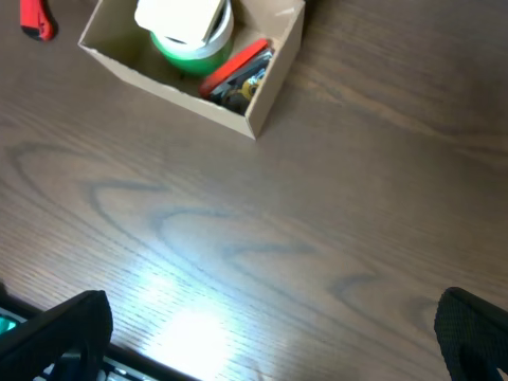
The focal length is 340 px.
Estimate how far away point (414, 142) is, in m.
0.423
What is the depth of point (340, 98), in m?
0.430
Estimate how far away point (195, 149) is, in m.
0.432
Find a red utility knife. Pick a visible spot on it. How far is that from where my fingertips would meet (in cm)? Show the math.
Where the fingertips would meet: at (270, 315), depth ~ 9.5 cm
Red utility knife: at (37, 26), depth ~ 43.4 cm
Ahead = object depth - fingertip depth = 43.4 - 9.5 = 33.9 cm
Right of the fingertips ~ -29.8 cm
Down from the fingertips ~ -24.2 cm
Straight-line distance = sqrt(ahead**2 + right**2 + down**2) = sqrt(33.9**2 + (-29.8)**2 + (-24.2)**2) = 51.2 cm
